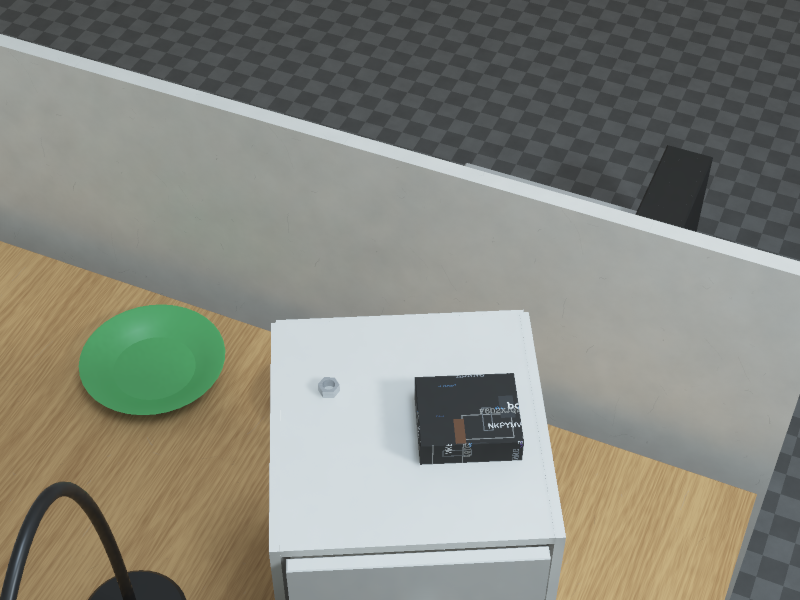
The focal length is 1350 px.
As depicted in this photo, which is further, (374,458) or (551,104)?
(551,104)

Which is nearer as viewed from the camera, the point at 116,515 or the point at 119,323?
the point at 116,515

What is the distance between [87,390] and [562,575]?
0.61m

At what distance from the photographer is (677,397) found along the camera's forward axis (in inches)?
62.04

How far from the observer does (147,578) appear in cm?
147.0

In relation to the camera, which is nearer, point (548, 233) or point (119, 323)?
point (548, 233)

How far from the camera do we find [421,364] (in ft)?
3.84

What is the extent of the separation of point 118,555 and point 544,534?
0.49m

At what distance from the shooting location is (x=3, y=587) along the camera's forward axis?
42.42 inches

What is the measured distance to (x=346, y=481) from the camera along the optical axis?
42.79 inches

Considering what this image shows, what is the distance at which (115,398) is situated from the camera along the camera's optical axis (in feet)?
5.41

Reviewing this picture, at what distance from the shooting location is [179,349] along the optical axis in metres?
1.71

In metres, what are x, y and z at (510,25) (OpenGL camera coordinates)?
(0.308, 0.766, -3.781)

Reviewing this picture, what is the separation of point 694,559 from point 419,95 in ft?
7.34

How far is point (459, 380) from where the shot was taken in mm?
1125

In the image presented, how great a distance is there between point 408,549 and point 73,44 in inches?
116.44

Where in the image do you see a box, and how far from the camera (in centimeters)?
[468, 419], 109.7 centimeters

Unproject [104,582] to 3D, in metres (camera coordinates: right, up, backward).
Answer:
(-0.321, -0.307, -1.471)
